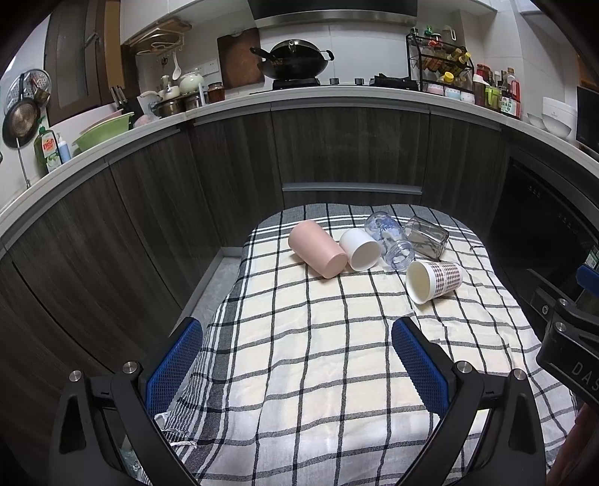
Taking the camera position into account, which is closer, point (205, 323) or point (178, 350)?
point (178, 350)

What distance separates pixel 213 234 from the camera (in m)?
1.128

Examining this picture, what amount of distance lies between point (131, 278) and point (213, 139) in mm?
630

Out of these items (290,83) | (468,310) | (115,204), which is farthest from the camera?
(290,83)

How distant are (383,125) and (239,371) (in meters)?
0.852

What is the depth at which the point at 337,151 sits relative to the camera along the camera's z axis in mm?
801

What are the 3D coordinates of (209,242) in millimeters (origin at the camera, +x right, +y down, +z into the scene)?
(-435, -56, 1083)

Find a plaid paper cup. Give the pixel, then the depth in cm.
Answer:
(434,280), 31.4 cm

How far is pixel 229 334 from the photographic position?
0.343m

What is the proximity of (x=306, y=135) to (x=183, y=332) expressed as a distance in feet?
2.768

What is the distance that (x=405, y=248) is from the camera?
399mm

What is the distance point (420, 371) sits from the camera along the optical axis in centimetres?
7.4

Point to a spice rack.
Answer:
(438, 63)

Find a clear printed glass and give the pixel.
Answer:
(389,239)

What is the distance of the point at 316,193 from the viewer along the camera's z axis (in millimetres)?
927

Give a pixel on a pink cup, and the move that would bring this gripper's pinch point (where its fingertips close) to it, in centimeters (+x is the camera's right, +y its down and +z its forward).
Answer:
[318,248], offset (3.8, -4.3, 27.7)

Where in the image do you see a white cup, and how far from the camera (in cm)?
[359,249], 40.0 cm

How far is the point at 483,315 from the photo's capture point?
0.981 feet

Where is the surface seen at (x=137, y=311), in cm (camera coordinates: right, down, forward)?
(-53.1, 19.4, 61.5)

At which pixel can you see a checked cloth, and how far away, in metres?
[299, 374], 0.282 metres

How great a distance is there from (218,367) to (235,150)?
2.710ft

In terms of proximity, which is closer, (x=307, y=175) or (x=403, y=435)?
(x=403, y=435)

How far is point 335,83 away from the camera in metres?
0.708
